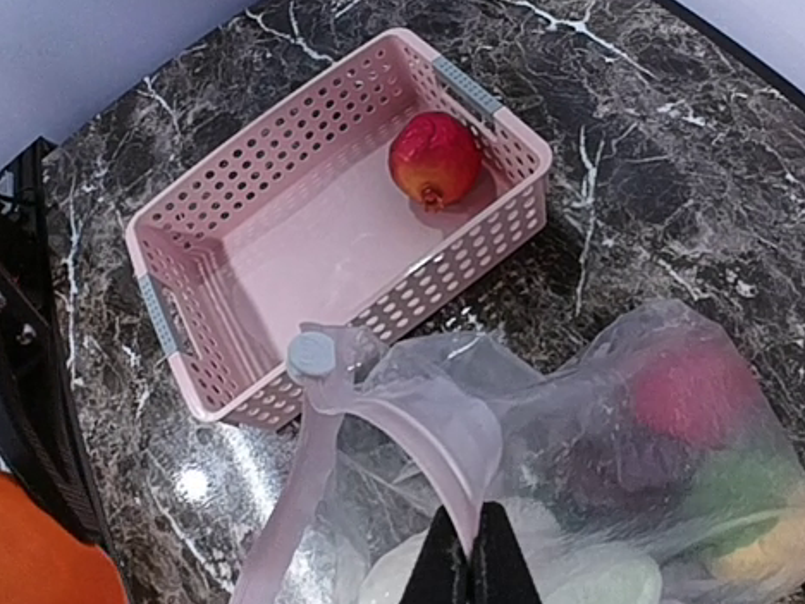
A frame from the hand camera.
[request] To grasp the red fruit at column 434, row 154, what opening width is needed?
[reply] around 68mm
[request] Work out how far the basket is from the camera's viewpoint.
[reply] around 497mm
